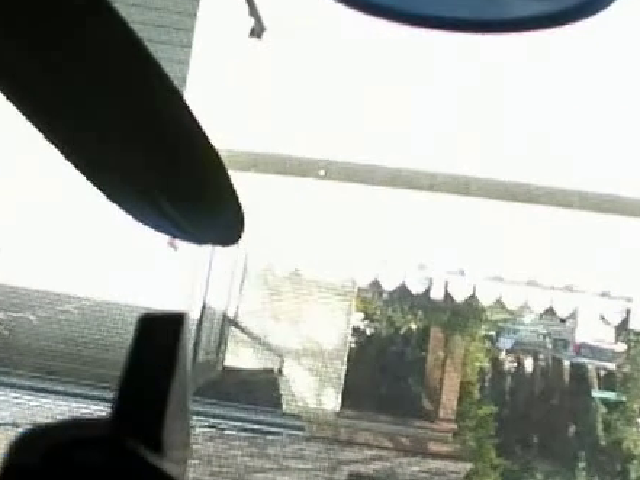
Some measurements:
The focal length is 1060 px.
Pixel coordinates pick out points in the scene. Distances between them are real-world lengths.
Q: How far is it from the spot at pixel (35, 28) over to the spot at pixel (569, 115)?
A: 12.4 inches
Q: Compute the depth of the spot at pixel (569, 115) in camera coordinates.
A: 18.8 inches
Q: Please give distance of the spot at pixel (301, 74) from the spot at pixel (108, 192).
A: 8.8 inches
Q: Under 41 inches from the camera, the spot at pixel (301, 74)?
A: Yes
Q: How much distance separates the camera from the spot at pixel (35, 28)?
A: 8.4 inches
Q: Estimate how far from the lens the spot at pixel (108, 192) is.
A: 9.6 inches
